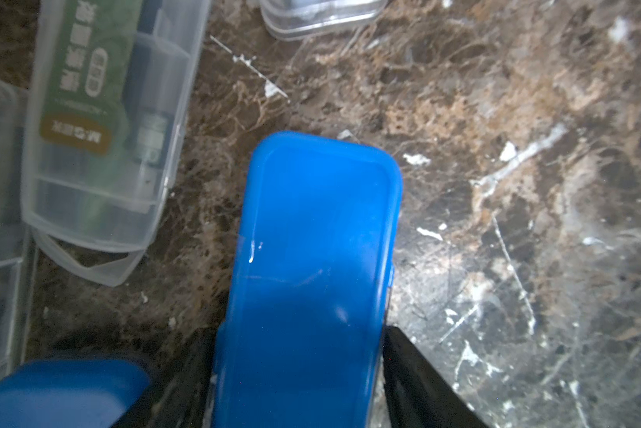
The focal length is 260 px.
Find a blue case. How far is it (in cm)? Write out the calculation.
Pixel: (299, 334)
Endpoints: (232, 276), (386, 302)
Apparent size = sqrt((386 - 232)^2 + (302 - 276)^2) = 156 px
Actual size ≈ 4.8 cm
Depth = focal length * actual size / apparent size = 260 * 4.8 / 156 = 8.0 cm
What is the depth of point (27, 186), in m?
0.079
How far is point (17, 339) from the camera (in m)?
0.091
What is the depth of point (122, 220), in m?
0.081
